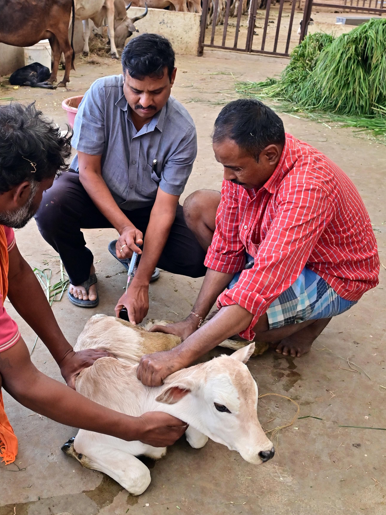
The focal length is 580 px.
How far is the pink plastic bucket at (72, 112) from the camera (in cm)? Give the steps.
Endpoints: (82, 95), (72, 127)
Actual span ≈ 25.2 cm
Span in pixels = √((82 - 72)² + (127 - 95)²) = 34 px
Depth = focal length · actual span / span in pixels = 580 · 25.2 / 34 = 429.9 cm
